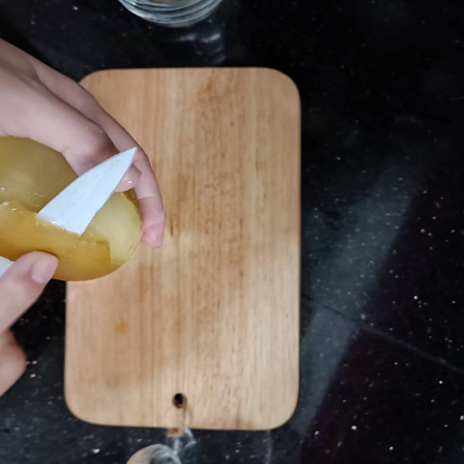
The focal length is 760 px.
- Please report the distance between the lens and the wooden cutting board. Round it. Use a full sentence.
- By my estimate, the wooden cutting board is 61 centimeters from the camera.
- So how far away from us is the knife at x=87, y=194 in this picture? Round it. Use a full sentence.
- The picture puts the knife at x=87, y=194 at a depth of 48 centimeters.
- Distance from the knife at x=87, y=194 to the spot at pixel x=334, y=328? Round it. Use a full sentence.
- The 3D distance between the spot at pixel x=334, y=328 and the knife at x=87, y=194 comes to 26 centimeters.
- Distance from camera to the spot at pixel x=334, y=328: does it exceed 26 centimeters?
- yes
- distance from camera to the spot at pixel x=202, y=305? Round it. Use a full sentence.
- The spot at pixel x=202, y=305 lies at roughly 61 centimeters from the camera.
